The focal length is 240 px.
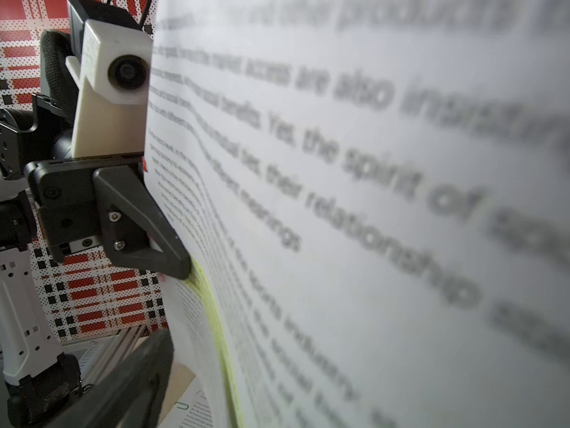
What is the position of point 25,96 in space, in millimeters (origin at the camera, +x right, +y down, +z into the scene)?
(-658, -276, 569)

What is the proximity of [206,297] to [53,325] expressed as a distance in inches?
35.42

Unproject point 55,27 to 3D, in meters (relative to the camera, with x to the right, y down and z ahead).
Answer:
(-0.569, -0.429, 0.558)

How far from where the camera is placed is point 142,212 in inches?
5.26

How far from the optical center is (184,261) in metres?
0.127

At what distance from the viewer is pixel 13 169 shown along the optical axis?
0.749 ft

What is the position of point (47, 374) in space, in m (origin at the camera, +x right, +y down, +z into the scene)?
(-0.397, 0.249, 0.382)

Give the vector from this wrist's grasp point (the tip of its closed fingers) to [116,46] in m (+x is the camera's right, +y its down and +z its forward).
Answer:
(-0.077, -0.124, 0.014)

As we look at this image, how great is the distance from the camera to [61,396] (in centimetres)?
39.3

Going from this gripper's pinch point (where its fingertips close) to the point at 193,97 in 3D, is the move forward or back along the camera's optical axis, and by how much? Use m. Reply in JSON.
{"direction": "back", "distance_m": 0.020}

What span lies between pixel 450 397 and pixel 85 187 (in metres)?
0.184

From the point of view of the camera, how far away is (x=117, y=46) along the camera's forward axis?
11.0 centimetres

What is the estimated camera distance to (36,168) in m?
0.129

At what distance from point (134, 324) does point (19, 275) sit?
0.430 m

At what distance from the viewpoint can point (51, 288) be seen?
2.173 ft

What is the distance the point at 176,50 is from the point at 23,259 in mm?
496

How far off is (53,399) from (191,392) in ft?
0.747

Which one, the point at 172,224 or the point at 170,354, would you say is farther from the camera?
the point at 172,224

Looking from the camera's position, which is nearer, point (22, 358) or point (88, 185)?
point (88, 185)

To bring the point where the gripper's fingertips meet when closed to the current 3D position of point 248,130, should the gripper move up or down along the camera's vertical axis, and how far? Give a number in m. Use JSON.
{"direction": "up", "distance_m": 0.068}

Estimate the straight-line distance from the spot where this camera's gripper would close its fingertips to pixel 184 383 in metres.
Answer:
0.558

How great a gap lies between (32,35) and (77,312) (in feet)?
2.282

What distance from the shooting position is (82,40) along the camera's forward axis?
117mm

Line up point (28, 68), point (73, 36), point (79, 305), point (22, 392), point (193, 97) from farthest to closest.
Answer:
point (79, 305), point (28, 68), point (22, 392), point (73, 36), point (193, 97)

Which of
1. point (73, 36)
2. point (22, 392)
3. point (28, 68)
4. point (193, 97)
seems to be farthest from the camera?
point (28, 68)

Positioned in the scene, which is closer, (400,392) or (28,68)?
(400,392)

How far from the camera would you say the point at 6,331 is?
1.153 feet
